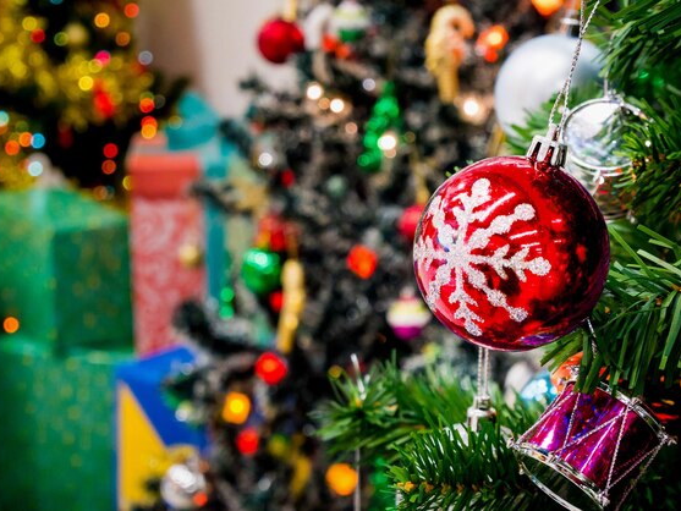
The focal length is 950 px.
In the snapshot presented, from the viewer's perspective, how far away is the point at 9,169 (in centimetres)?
246

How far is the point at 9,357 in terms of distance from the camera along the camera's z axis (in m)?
2.32

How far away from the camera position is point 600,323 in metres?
0.42

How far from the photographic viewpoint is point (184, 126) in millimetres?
2186

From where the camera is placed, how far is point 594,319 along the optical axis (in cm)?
43

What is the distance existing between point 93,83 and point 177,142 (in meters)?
0.43

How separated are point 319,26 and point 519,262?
1.07 meters

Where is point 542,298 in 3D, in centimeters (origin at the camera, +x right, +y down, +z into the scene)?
(8, 2, 39)

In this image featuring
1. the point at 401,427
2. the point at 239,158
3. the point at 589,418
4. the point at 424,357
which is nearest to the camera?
the point at 589,418

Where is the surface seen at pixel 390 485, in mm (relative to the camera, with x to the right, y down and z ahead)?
(25, 115, 474)

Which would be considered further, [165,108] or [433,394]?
[165,108]

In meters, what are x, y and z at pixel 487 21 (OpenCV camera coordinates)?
(0.21, -0.33, 1.34)

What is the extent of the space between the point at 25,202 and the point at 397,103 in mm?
1279

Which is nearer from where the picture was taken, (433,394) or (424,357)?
(433,394)

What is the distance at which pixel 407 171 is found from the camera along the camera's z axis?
4.50 ft

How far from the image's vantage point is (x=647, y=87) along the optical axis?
58 cm

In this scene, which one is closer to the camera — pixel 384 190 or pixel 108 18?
pixel 384 190

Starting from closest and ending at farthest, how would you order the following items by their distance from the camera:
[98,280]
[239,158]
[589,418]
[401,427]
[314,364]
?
[589,418] < [401,427] < [314,364] < [239,158] < [98,280]

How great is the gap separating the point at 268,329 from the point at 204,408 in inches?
6.6

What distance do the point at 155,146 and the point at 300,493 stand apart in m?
0.93

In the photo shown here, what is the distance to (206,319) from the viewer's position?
1.57 m

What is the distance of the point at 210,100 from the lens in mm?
2510

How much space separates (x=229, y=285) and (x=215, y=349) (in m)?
0.13
